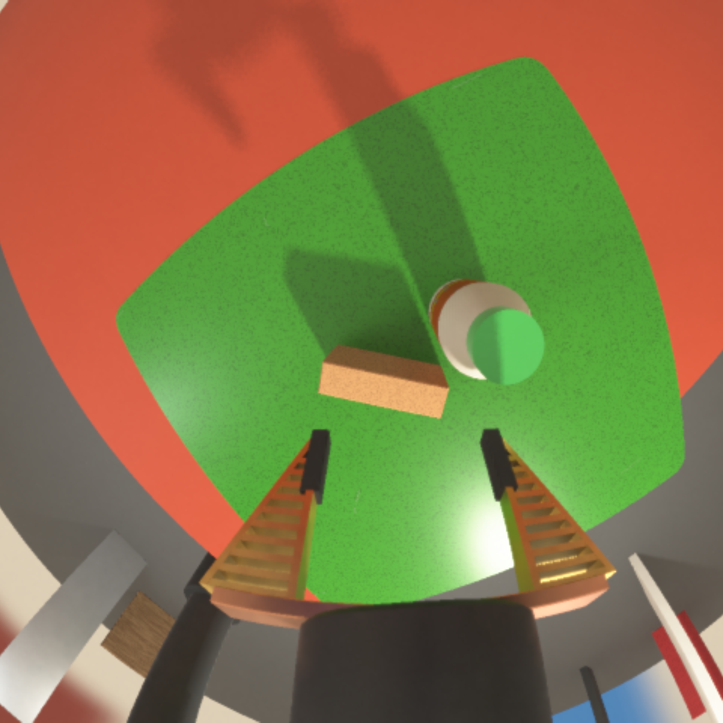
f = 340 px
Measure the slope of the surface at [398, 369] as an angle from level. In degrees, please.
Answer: Approximately 89°
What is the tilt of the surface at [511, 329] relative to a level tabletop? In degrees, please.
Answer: Approximately 0°
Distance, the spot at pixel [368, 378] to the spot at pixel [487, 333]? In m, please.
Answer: Approximately 0.092m
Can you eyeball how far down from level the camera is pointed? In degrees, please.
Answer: Approximately 73°
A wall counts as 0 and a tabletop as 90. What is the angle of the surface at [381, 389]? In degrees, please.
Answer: Approximately 90°
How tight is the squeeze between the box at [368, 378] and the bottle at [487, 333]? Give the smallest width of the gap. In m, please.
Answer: Approximately 0.018m
